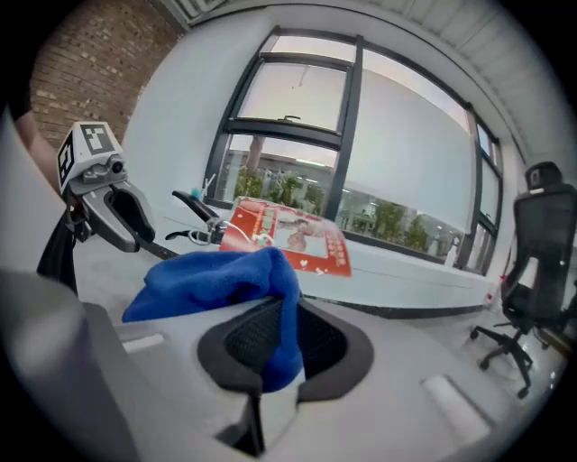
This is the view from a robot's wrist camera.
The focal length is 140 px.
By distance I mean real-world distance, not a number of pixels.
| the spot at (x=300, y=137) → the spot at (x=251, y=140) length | 39 cm |
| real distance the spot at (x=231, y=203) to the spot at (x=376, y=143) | 118 cm |
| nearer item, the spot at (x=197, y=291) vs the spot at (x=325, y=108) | the spot at (x=197, y=291) |
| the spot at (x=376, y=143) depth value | 82 cm |
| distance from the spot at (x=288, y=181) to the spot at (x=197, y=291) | 96 cm |
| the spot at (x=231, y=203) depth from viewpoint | 94 cm |
